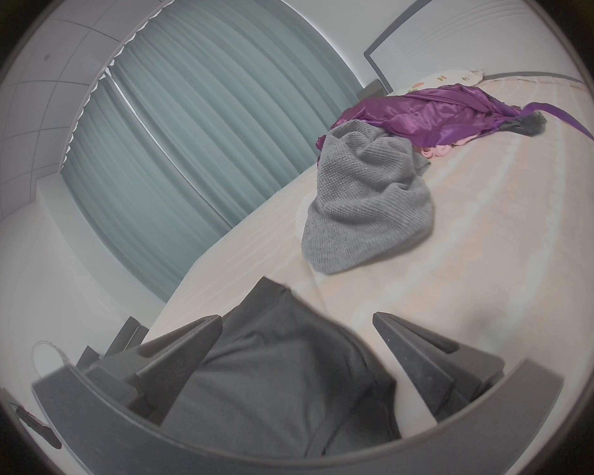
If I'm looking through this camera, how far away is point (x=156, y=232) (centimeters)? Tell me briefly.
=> Point (x=156, y=232) has a depth from the camera of 143.1 cm.
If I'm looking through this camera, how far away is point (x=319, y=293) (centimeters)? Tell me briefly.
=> Point (x=319, y=293) has a depth from the camera of 17.0 cm.
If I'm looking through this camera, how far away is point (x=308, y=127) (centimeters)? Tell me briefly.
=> Point (x=308, y=127) has a depth from the camera of 119.2 cm.
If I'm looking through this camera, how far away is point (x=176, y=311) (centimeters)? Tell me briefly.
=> Point (x=176, y=311) has a depth from the camera of 48.4 cm.
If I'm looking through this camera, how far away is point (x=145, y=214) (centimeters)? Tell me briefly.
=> Point (x=145, y=214) has a depth from the camera of 132.9 cm.
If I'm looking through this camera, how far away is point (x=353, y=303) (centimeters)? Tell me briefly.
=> Point (x=353, y=303) has a depth from the camera of 13.6 cm.
